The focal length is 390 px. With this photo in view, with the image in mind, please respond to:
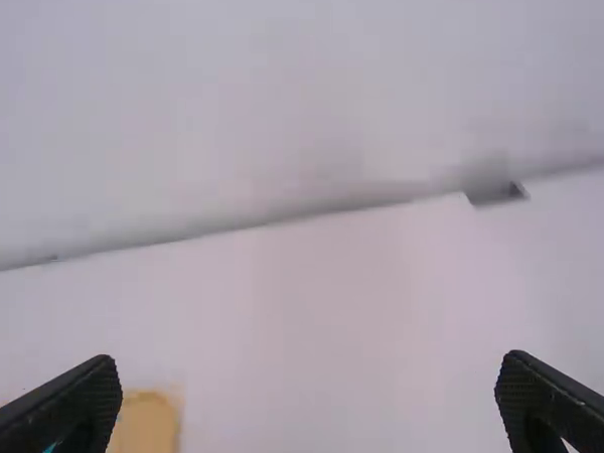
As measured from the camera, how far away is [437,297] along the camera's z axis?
1.144ft

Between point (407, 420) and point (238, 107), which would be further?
point (238, 107)

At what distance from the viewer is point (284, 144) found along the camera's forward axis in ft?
1.43

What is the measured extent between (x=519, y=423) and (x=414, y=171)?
415 mm

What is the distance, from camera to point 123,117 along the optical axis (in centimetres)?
39.6

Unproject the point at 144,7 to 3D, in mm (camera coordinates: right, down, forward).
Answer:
(-132, -183, 330)

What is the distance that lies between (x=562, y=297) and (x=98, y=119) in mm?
463

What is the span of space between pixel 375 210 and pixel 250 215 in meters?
0.15

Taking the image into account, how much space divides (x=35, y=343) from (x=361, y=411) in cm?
32.2

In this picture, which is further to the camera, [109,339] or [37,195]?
[37,195]

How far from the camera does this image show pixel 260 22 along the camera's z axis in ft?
1.14

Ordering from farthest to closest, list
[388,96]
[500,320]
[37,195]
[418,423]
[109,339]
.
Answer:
[37,195] → [388,96] → [109,339] → [500,320] → [418,423]

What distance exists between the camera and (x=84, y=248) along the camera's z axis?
0.48 meters

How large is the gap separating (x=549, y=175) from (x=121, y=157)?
47.2 cm

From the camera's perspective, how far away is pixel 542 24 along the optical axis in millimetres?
364

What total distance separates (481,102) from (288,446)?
380 millimetres

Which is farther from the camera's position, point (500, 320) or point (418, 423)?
point (500, 320)

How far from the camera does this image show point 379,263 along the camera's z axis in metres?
0.39

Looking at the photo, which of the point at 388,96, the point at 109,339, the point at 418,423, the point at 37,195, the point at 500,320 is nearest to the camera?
the point at 418,423

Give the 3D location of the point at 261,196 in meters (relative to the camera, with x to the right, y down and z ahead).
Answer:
(-0.050, -0.036, 0.484)

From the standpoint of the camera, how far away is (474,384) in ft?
0.96

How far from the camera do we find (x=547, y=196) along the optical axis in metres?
0.41

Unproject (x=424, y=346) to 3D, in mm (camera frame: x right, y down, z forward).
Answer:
(100, 99, 319)
